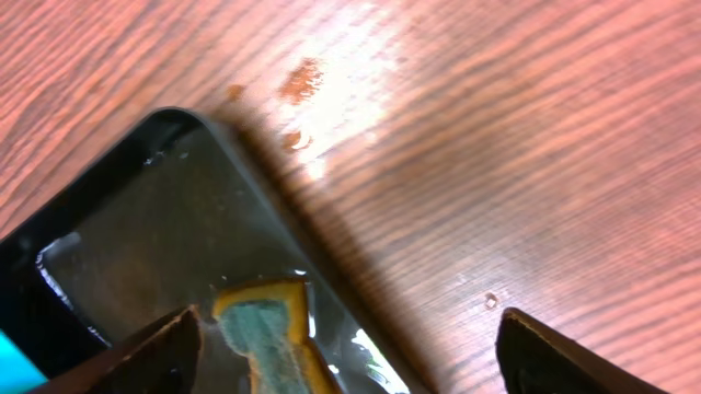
From the end effector fingertips to the black tray at (171, 226) it is 6.7 in.
